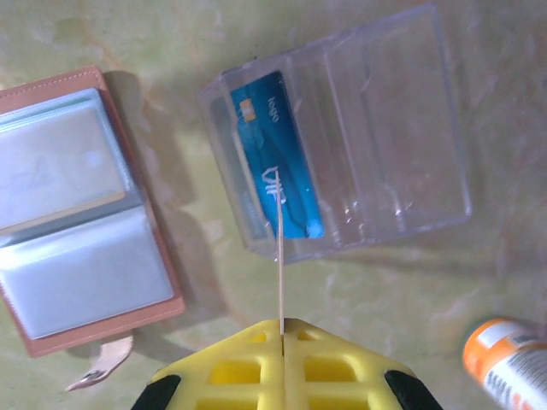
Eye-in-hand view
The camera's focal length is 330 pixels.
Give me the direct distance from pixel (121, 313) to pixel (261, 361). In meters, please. 0.176 m
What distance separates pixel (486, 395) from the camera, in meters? 0.266 m
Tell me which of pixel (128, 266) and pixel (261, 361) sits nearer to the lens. pixel (261, 361)
